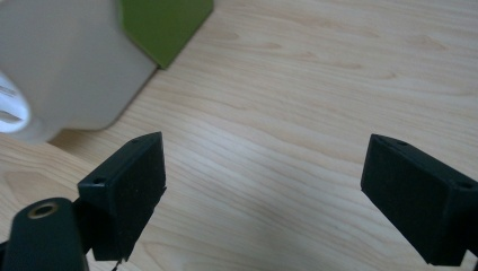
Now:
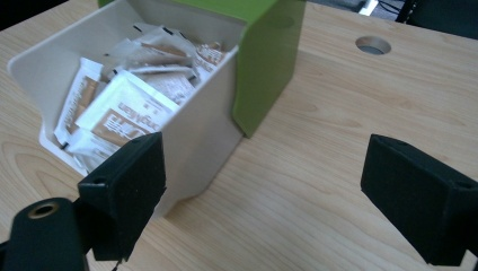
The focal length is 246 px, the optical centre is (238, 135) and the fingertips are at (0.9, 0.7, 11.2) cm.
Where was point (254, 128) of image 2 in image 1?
[169, 58]
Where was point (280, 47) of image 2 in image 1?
out of view
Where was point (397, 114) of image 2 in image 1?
[317, 33]
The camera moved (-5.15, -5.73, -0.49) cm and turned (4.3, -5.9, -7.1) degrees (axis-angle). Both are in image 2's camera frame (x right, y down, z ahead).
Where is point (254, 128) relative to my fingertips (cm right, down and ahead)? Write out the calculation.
Same point in image 1: (169, 58)
Lens distortion: small
Corrected for the turn = (169, 58) rotated by (-4.3, 5.9, 7.1) degrees = (205, 73)
Parallax in y = 73 − 128 = -55 px
Pixels from centre = 73 − 135 = -62 px
Depth = (focal length × move down − pixels from centre × move ahead) / parallax = (246 × (-5.73) − (-62) × (-0.49)) / (-55) = (-1409.58 − 30.38) / (-55) = -1439.96 / (-55) = 26.2 cm
Right of the camera = (x − centre x) × depth / focal length = (254 − 238) × 26.2 / 246 = 1.7 cm
Down from the camera = (y − centre y) × depth / focal length = (128 − 135) × 26.2 / 246 = -0.7 cm
Offset = (right, down, depth) − fingertips = (1.7, -0.7, 26.2) − (0.9, 0.7, 11.2) = (0.8, -1.4, 15.0) cm
Would closing now pinch that exact spot? no
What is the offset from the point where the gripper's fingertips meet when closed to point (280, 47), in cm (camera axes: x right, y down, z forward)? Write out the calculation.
Same point in image 1: out of view, so can't triangulate
Depth by eye ≈ 23.0 cm
Right of the camera = (x − centre x) × depth / focal length = (280 − 238) × 23.0 / 246 = 3.9 cm
Down from the camera = (y − centre y) × depth / focal length = (47 − 135) × 23.0 / 246 = -8.2 cm
Offset = (right, down, depth) − fingertips = (3.9, -8.2, 23.0) − (0.9, 0.7, 11.2) = (3.0, -8.9, 11.8) cm
Would closing now pinch that exact spot? no
